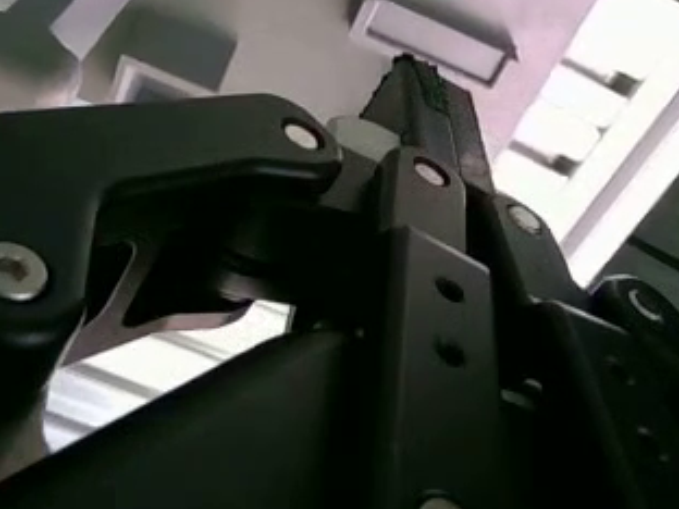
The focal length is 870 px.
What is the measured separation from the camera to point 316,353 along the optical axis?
9.0 cm

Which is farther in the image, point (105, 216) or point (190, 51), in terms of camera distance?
point (190, 51)

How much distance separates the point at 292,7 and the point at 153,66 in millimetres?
56

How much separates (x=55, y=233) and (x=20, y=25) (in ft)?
0.348

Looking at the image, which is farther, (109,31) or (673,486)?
(109,31)

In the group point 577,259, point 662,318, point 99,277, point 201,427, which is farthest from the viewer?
point 577,259

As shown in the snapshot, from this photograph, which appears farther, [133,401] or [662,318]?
[133,401]

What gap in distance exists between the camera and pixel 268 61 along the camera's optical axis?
0.308 metres

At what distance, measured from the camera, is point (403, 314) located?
8.9 cm

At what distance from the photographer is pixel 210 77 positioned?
28.1cm

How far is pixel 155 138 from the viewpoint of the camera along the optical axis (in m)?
0.103

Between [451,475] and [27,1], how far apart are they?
15.0 cm

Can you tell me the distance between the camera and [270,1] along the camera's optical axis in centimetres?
29.3

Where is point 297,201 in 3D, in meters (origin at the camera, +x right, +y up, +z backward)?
(-0.006, 0.007, -0.116)

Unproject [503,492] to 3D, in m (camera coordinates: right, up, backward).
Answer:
(0.014, -0.020, -0.075)

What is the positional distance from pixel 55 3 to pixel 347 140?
0.087 metres

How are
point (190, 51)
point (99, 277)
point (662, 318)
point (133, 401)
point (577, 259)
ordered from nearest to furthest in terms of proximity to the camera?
1. point (99, 277)
2. point (662, 318)
3. point (190, 51)
4. point (577, 259)
5. point (133, 401)

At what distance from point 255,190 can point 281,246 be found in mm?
10

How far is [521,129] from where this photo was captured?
0.326 meters

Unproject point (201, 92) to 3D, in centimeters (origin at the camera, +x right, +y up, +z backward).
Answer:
(-4.4, 5.2, -27.4)

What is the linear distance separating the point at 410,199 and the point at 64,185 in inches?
1.82

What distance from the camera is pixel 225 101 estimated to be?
0.117 meters

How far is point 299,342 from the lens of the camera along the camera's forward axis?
91mm
